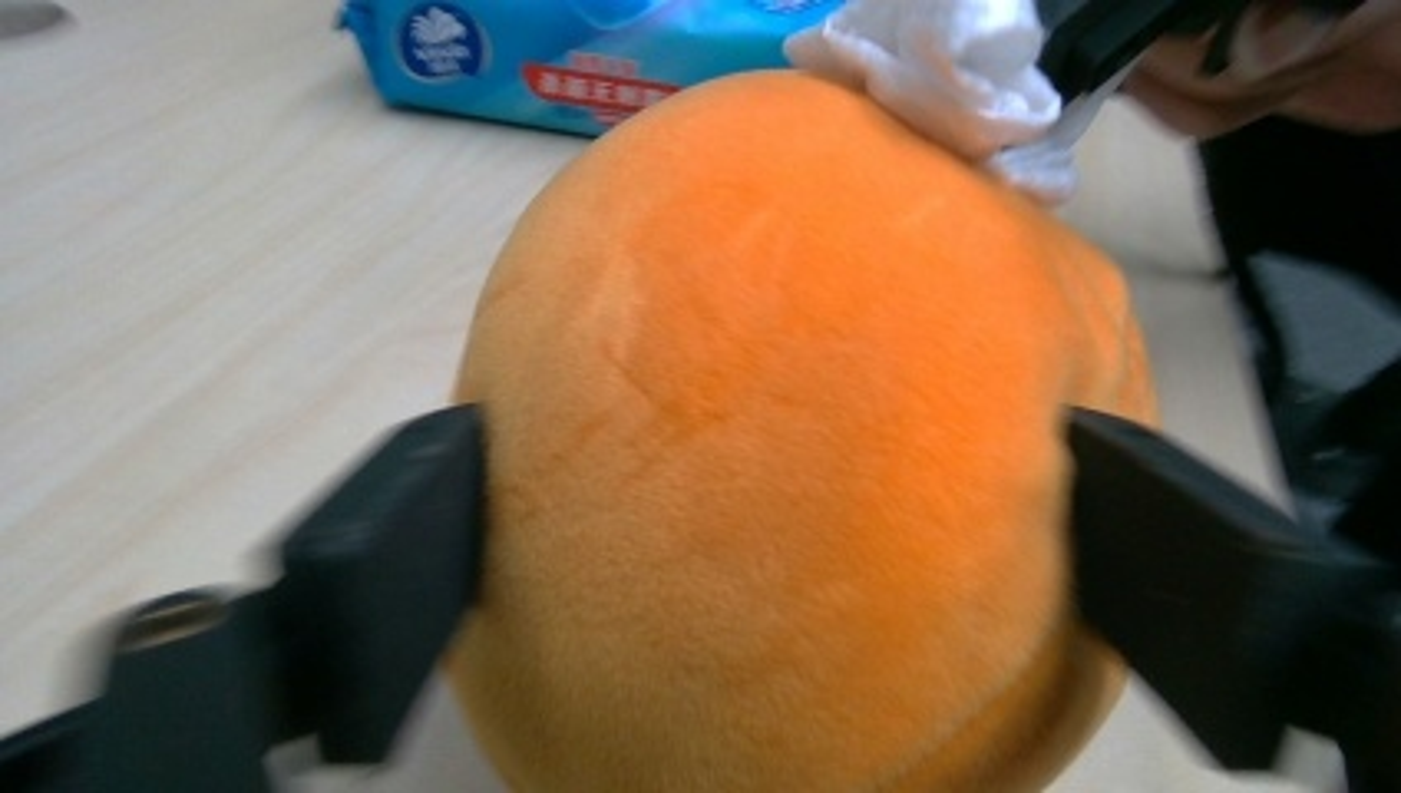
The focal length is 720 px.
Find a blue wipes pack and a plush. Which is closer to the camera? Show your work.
Blue wipes pack: at (556, 64), depth ~ 26.7 cm
Plush: at (801, 328), depth ~ 7.7 cm
Comparison: 7.7 < 26.7
Answer: plush
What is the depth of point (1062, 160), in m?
0.124
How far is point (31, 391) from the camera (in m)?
0.179
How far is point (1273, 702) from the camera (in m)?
0.060
